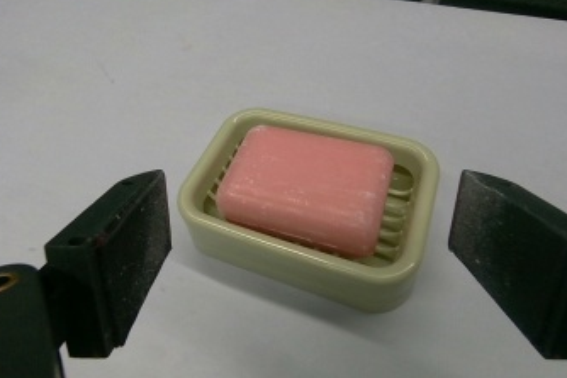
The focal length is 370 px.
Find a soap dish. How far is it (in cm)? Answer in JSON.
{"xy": [365, 283], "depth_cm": 15.7}
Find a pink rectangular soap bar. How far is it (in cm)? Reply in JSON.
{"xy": [306, 182], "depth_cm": 17.0}
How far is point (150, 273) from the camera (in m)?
0.085
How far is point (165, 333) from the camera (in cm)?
18.1
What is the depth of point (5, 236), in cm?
22.6
